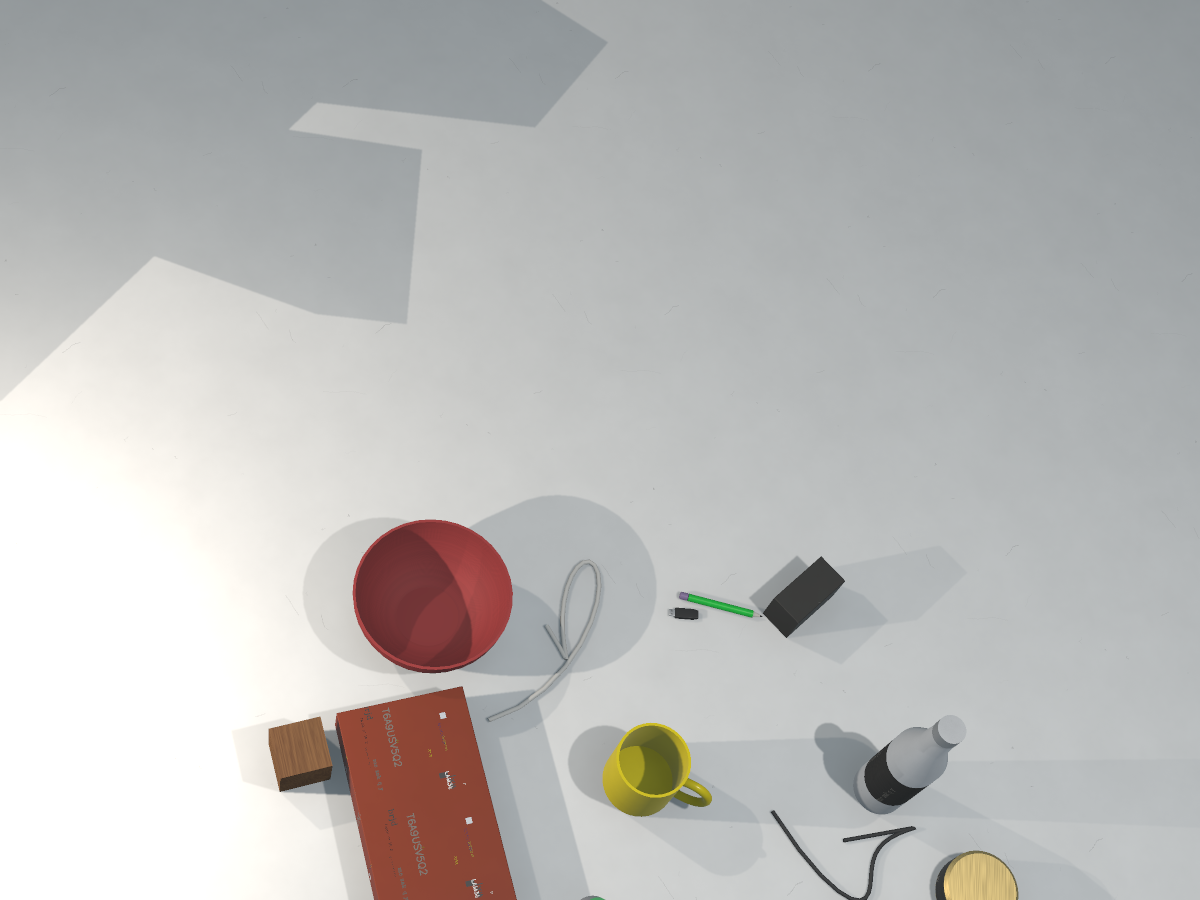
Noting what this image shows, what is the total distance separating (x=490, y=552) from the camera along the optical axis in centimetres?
191.9

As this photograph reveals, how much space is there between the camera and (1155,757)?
203.1cm

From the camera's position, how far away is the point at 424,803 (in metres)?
1.811

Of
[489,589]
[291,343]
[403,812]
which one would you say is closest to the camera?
[403,812]

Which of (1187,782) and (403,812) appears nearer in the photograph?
(403,812)

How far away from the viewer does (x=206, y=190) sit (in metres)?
2.132

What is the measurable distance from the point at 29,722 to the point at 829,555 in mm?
917

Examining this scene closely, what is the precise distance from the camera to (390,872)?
177.5 centimetres

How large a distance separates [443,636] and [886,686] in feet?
1.686

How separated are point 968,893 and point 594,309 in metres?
0.816

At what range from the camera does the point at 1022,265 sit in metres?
2.304

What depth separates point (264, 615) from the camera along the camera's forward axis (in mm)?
1914

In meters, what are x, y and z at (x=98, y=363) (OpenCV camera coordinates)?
(-0.578, -0.100, 2.008)

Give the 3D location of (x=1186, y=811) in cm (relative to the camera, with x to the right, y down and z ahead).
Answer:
(67.6, 41.7, 200.9)

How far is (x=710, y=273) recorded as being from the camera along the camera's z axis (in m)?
2.211

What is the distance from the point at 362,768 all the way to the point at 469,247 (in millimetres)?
685

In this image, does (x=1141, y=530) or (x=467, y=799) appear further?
(x=1141, y=530)
